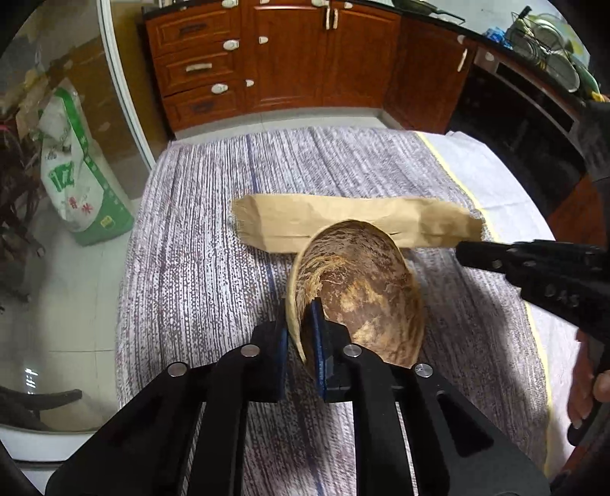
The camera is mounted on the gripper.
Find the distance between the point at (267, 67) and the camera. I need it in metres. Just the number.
0.868

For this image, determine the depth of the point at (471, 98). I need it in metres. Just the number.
0.599

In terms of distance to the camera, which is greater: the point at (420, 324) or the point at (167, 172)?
point at (167, 172)

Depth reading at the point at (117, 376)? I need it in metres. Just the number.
0.114

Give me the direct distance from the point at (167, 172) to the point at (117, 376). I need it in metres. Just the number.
0.211

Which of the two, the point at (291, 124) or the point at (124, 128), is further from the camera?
point at (291, 124)

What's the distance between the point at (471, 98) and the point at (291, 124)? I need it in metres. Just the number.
0.915

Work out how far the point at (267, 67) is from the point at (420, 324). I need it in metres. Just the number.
1.189

